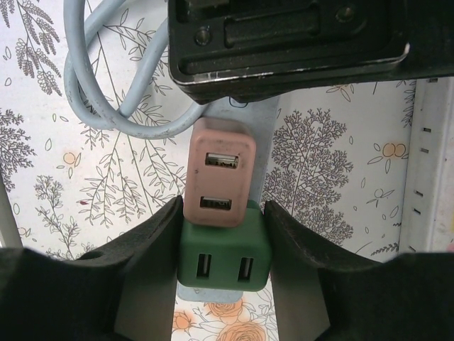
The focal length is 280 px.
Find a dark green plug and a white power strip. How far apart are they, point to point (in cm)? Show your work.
Dark green plug: at (225, 258), depth ≈ 11.6 cm
White power strip: at (428, 227), depth ≈ 17.7 cm
Offset across the image ≈ 12.9 cm
Depth offset = 17.7 - 11.6 = 6.1 cm
Distance = √(offset across the image² + depth offset²) = √(12.9² + 6.1²) = 14.3 cm
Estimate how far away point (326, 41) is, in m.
0.057
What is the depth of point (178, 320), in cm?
21.9
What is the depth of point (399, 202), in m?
0.202
